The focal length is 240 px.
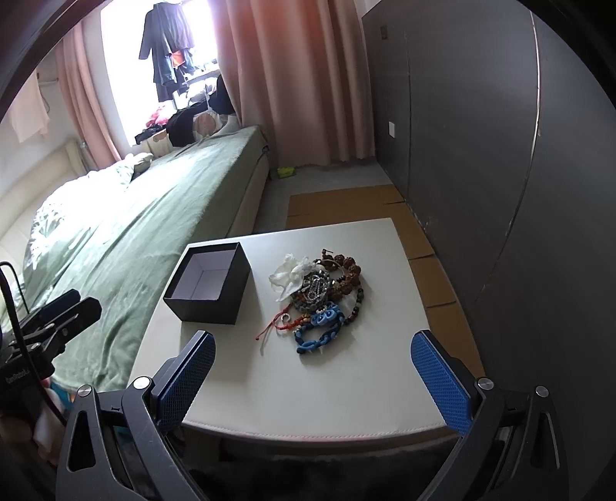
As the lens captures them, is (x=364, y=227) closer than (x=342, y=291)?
No

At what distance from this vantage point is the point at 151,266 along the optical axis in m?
0.452

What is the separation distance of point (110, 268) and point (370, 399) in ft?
2.261

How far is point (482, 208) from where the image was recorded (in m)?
0.535

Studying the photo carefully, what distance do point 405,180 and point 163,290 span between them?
1191 millimetres

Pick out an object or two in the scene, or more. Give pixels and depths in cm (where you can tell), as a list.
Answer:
- red cord (284, 327)
- box (210, 283): 38.3 cm
- green blanket (154, 216): 65.2 cm
- blue braided bracelet (320, 332)

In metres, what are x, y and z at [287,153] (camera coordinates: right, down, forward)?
(-0.179, -0.813, 1.591)

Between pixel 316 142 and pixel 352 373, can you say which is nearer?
pixel 352 373

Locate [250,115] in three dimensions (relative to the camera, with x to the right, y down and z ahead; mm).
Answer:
(-419, -1031, 1363)

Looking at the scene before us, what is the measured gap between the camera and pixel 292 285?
310 mm

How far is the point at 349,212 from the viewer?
1228 mm

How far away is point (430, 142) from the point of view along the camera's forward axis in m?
0.762

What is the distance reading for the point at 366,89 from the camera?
1.250m

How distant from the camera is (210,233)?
64.7 cm

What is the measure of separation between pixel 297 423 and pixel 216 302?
175 millimetres

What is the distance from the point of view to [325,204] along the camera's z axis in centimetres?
132.0

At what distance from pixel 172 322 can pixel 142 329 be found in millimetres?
75
